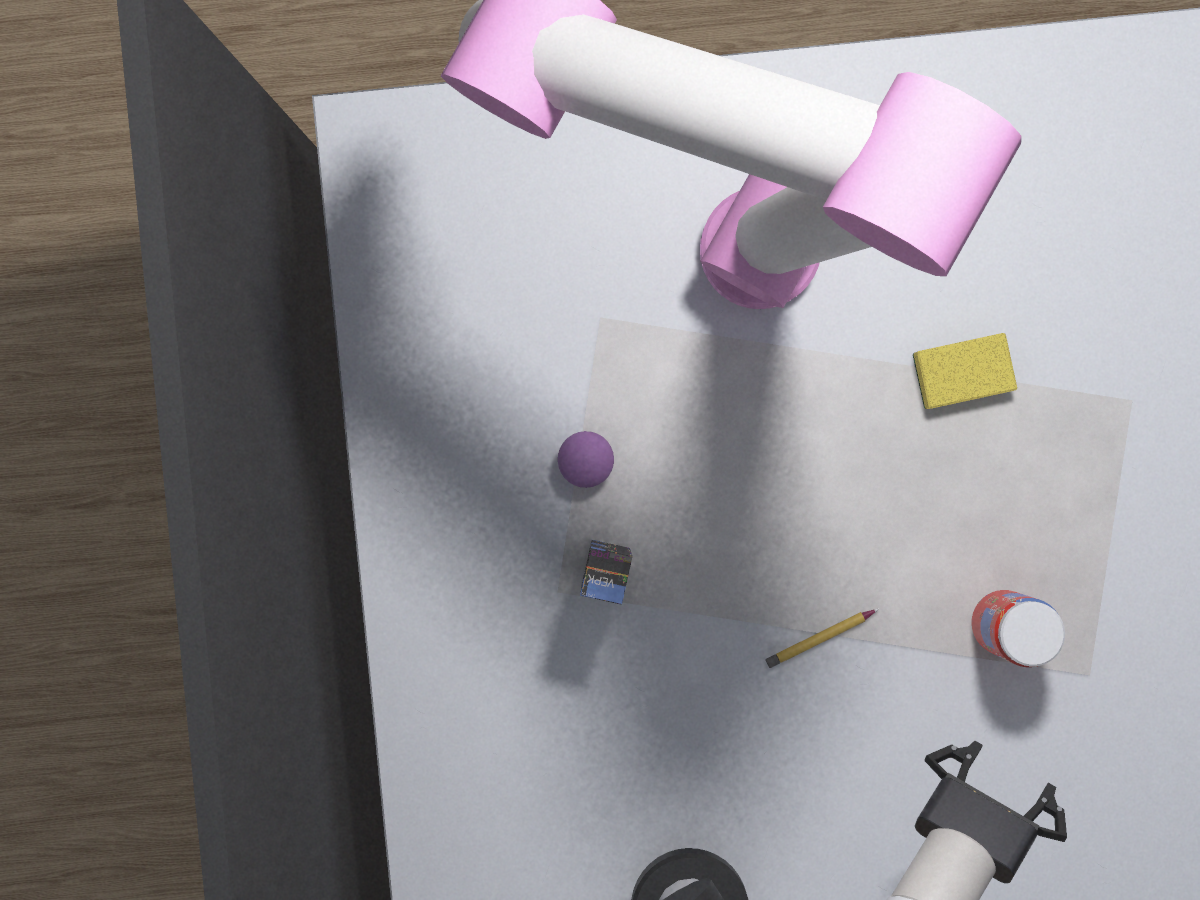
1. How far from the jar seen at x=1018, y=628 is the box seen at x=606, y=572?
0.39 m
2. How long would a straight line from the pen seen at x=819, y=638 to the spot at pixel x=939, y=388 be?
0.28 m
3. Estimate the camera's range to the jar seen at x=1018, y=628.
1.99 m
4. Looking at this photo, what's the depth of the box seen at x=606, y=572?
1.95 m
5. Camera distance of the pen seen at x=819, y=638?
2.13 m
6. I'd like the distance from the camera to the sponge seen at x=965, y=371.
2.10 m
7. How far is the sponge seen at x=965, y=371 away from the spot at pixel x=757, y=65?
0.37 m
